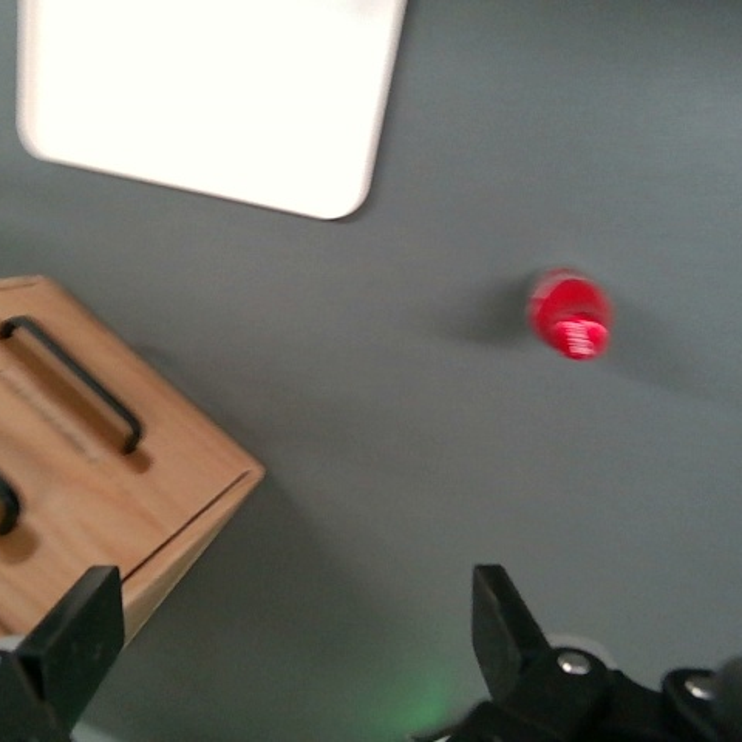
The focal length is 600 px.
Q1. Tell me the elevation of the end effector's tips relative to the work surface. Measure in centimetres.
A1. 42.8

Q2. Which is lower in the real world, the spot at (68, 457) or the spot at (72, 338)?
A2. spot at (72, 338)

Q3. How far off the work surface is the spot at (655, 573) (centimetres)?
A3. 0.0

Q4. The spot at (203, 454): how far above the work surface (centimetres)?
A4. 5.5

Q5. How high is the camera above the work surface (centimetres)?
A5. 55.4

